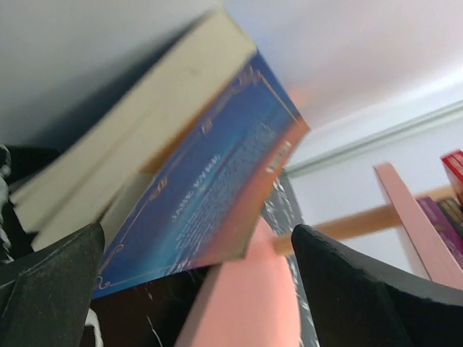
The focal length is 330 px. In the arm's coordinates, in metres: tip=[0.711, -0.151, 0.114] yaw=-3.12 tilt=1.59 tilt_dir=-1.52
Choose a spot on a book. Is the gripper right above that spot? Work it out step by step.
Book: pixel (456, 161)
Going straight down, the gripper lands at: (67, 280)
Error right in the image: about 0.165 m
Error up in the image: about 0.111 m
Image right, in the arm's axes = (cos(yaw), sin(yaw)) = (cos(-3.12), sin(-3.12)) = (-1.000, -0.022)
Image up, in the arm's axes = (-sin(yaw), cos(yaw)) = (0.022, -1.000)
Move = error right * image right + error up * image up = 0.165 * (-1.000, -0.022) + 0.111 * (0.022, -1.000) = (-0.163, -0.115) m
Goal = tip + move = (0.711, -0.151) + (-0.163, -0.115) = (0.548, -0.266) m
Length of the move = sqrt((-0.163)^2 + (-0.115)^2) = 0.199 m
Lined up (within 0.02 m)? 0.199 >= 0.02, so no
